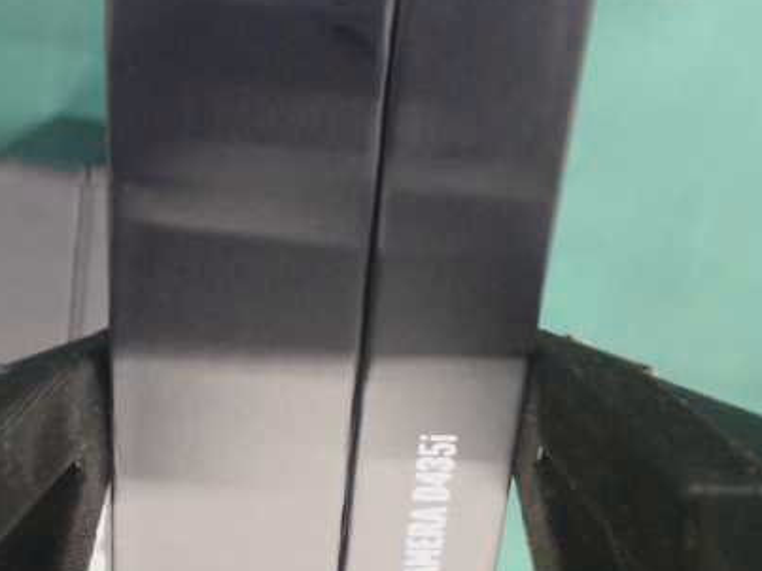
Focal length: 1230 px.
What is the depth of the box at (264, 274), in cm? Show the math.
True span: about 4.6 cm
Edge pixels: (112, 274), (543, 274)
Apparent span = 543 - 112 = 431 px
Distance = focal length * true span / apparent span = 1230 * 4.6 / 431 = 13.1 cm
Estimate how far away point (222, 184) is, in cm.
12.3
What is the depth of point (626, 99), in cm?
43.4
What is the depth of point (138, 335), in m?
0.13
